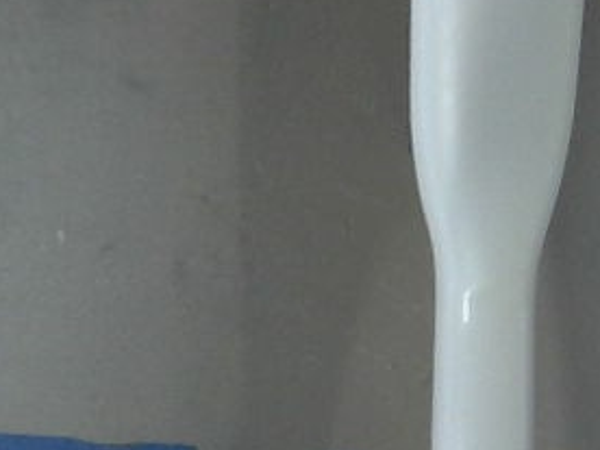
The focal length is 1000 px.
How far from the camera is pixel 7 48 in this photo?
0.279 metres

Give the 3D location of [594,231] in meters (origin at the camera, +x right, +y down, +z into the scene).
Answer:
(0.085, 0.002, 0.290)

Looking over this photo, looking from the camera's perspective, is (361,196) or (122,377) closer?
(361,196)

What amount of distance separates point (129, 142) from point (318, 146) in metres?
0.054

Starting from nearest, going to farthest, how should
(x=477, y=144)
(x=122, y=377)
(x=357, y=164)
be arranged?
(x=477, y=144) → (x=357, y=164) → (x=122, y=377)

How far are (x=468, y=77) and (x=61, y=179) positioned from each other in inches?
4.99

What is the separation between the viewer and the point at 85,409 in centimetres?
31.5

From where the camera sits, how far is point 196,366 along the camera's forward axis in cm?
30.9

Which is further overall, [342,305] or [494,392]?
[342,305]

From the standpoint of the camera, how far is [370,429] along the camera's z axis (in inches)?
12.36

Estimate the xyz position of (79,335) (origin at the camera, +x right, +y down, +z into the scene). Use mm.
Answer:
(-65, 32, 307)

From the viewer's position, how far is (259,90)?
0.920 feet

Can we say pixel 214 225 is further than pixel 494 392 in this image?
Yes

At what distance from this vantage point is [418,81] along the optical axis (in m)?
0.228

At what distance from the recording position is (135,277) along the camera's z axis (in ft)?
0.985

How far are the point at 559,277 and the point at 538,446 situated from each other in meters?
0.055

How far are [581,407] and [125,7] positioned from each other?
179mm

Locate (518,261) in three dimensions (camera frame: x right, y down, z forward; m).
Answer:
(0.051, 0.009, 0.237)

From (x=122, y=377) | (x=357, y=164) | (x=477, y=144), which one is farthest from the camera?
(x=122, y=377)

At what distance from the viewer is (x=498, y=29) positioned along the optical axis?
222 mm

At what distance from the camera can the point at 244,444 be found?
317mm

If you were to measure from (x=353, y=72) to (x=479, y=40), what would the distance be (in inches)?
2.39

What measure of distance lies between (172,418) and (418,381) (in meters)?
0.075
